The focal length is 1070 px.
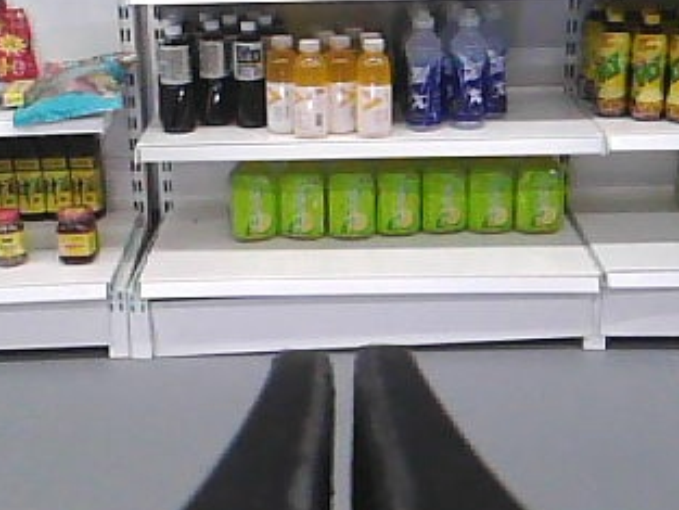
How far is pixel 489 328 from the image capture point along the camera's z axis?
2.09 meters

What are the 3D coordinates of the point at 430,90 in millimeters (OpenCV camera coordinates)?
(172, -314, 2022)

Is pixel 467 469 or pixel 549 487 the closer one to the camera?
pixel 467 469

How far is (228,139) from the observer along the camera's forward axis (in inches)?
79.83

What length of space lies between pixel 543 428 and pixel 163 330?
731 millimetres

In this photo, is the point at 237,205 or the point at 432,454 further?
the point at 237,205

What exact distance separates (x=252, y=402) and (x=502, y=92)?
76.2 cm

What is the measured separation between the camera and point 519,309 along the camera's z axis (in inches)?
81.48

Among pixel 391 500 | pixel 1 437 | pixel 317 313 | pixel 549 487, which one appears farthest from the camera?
pixel 317 313

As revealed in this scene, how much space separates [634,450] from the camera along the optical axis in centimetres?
181.2

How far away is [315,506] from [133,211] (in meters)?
2.29

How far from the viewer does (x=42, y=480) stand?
1.77 meters

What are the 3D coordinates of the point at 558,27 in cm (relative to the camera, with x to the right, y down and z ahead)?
(45.8, -47.8, 222.3)

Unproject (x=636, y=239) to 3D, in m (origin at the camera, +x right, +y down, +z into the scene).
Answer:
(0.598, -0.032, 2.179)

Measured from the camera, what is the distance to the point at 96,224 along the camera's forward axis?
84.76 inches

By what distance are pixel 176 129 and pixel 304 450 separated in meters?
2.01

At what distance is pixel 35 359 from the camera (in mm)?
2122

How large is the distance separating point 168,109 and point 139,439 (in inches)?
24.51

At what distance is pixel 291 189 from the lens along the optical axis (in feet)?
7.07

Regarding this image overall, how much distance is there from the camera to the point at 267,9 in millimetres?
2116

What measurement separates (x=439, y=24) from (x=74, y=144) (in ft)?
2.58

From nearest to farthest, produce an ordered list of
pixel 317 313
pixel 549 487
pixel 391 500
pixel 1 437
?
1. pixel 391 500
2. pixel 549 487
3. pixel 1 437
4. pixel 317 313

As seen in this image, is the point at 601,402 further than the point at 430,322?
No
